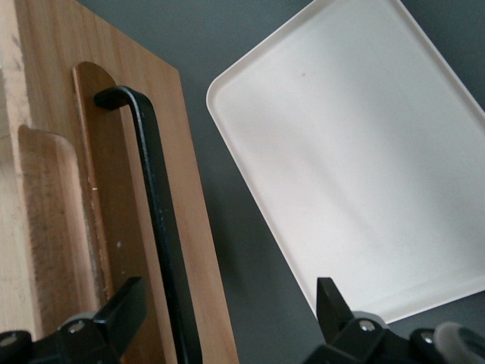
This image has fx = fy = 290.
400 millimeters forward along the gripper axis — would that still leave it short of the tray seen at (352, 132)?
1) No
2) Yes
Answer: 1
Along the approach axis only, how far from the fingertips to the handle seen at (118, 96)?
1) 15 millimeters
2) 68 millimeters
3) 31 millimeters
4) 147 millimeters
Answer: 1
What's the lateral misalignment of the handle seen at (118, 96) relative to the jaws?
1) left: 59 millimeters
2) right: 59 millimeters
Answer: 1
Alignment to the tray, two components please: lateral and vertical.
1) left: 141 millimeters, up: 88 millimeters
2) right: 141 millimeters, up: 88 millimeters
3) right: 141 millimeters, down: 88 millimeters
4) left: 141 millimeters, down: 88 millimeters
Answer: 2
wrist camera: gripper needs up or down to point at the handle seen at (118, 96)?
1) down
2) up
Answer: 2
